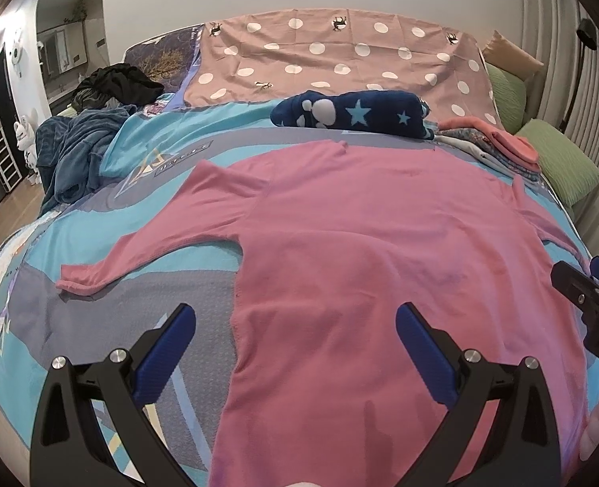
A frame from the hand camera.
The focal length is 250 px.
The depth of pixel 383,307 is 6.9 in.
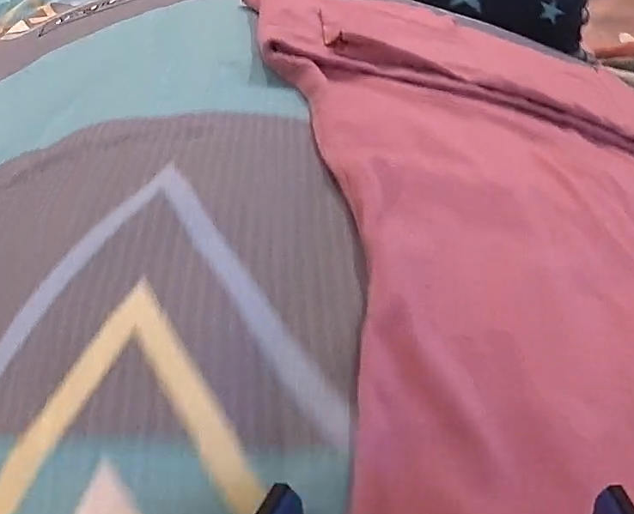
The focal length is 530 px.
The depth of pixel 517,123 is 11.3 in.
